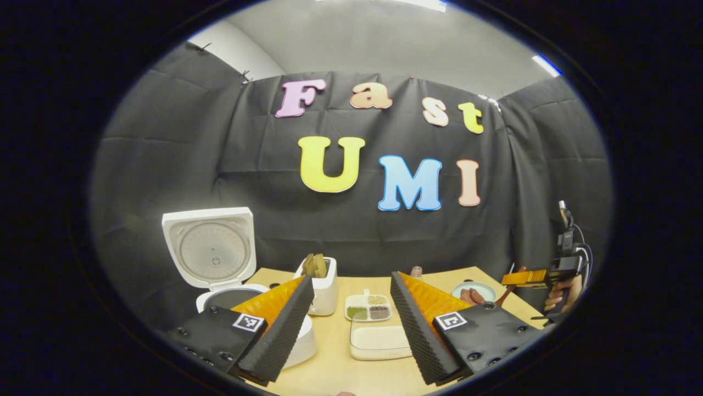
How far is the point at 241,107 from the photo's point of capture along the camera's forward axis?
0.855m

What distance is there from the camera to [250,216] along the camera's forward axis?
0.422 metres

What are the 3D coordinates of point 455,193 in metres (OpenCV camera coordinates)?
(0.629, -0.041, 0.932)

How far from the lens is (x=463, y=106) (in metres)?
0.915

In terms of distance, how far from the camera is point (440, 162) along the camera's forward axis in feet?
3.051

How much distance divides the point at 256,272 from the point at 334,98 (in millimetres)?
1326

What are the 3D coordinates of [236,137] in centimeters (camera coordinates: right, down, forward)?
(-71.7, -43.9, 85.8)

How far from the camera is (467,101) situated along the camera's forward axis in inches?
36.09

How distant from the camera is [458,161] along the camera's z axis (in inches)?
36.16

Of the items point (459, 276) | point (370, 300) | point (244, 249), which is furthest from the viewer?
point (459, 276)

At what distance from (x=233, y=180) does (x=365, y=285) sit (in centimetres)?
97.7

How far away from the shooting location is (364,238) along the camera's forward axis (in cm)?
95.0

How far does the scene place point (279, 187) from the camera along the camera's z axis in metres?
0.897

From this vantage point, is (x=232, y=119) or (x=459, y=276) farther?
(x=232, y=119)

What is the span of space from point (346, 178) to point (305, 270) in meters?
0.565

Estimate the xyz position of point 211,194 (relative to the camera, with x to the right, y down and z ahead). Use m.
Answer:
(-0.826, -0.033, 0.785)

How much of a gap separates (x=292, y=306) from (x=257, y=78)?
158.0 cm

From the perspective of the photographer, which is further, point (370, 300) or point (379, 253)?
point (379, 253)

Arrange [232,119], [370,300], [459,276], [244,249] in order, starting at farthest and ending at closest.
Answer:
[232,119] → [459,276] → [370,300] → [244,249]

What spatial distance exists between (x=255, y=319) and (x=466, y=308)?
0.390 feet

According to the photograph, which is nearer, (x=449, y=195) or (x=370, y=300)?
(x=370, y=300)

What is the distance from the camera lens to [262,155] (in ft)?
2.897

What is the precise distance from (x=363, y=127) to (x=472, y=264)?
1.248 meters
